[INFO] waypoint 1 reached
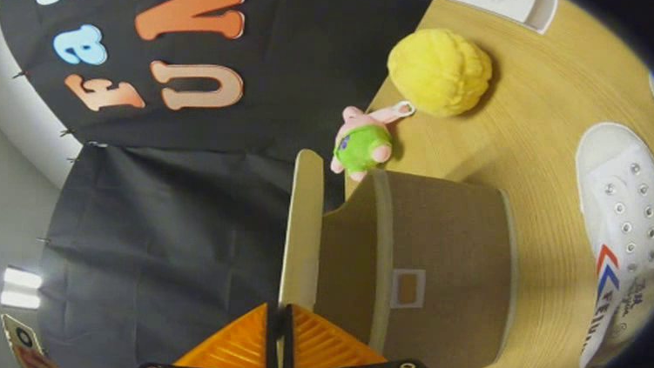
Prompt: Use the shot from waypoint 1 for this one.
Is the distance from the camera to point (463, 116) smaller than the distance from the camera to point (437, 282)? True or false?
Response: False

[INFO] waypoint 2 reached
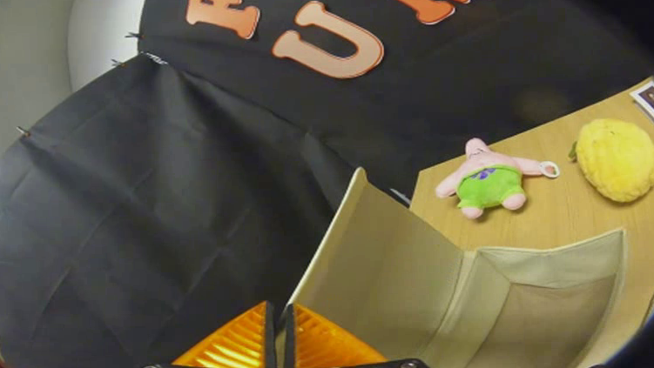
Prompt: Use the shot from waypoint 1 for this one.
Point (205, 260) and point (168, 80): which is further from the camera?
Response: point (205, 260)

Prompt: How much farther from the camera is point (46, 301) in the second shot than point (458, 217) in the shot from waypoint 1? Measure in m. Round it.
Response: 0.20

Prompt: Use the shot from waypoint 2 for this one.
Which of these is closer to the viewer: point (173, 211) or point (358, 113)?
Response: point (173, 211)

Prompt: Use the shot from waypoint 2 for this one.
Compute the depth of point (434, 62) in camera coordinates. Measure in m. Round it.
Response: 0.64

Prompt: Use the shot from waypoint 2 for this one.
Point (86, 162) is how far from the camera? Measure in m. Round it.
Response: 0.62

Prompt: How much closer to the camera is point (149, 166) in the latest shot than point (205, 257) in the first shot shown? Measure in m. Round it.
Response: 0.21

